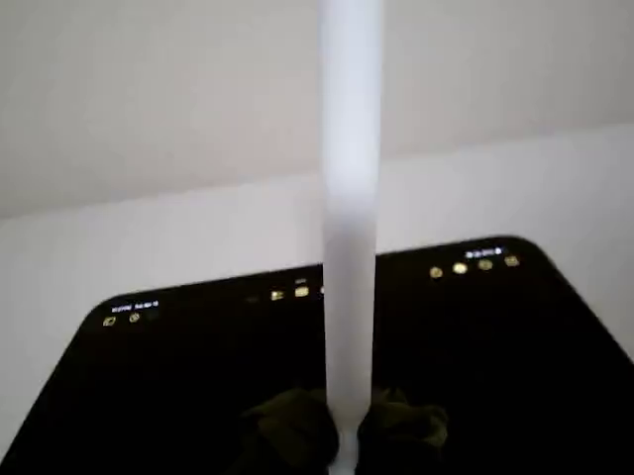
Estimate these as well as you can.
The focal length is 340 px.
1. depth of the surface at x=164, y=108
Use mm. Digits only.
213
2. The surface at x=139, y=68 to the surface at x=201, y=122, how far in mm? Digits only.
44
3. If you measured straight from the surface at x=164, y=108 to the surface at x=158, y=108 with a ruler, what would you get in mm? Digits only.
4
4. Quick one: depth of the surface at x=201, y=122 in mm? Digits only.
217
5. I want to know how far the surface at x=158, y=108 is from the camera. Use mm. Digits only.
214
